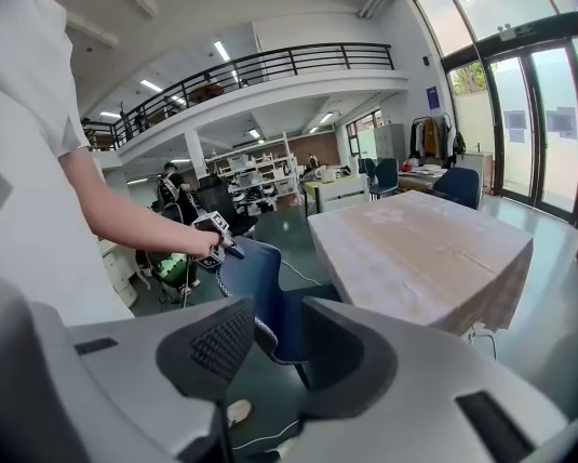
Checking: how far is the point at (392, 86) from my camera right now? A rough figure will do.
Answer:
9 ft.
Verify: the point at (300, 212) has smaller depth from the camera than the point at (411, 316). Return a boolean.
Answer:
False
Between the point at (374, 254) and the point at (416, 149), which is further from where the shot was taken?
Answer:
The point at (416, 149).
How far from the camera would you say the point at (185, 89) is? A rough figure will do.
Answer:
9 ft.
Let me know the depth of the point at (212, 113). A rough figure will do.
Answer:
9 ft.
Say how far the point at (416, 149) is from the point at (411, 316). A rough figure will do.
Answer:
13 ft.
Compute the norm of the vector from the point at (212, 113) to the point at (374, 254). A rough figure will do.
Answer:
13 ft.
